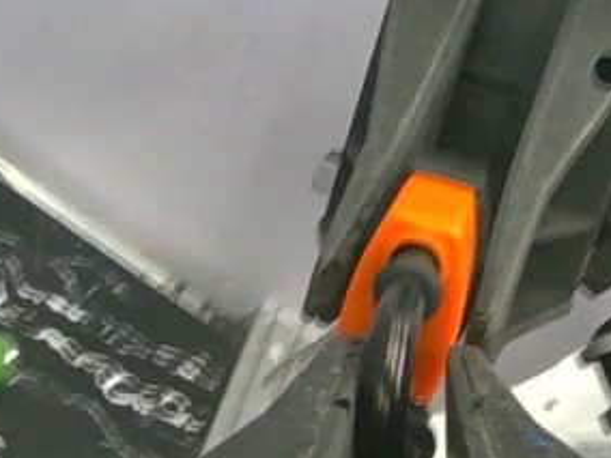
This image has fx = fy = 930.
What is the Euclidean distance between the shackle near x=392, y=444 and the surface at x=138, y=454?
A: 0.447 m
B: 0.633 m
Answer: B
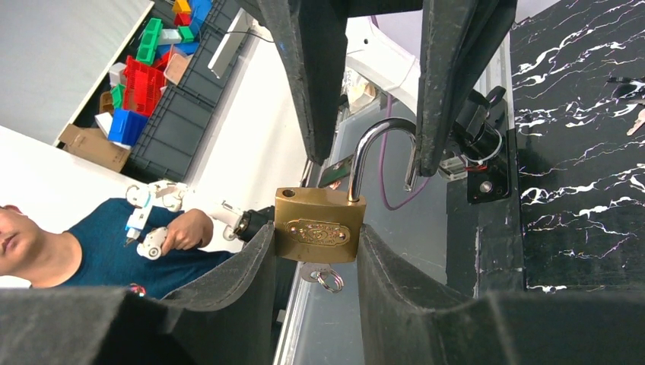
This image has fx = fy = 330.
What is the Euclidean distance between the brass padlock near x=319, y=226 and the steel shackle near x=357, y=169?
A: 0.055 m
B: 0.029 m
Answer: B
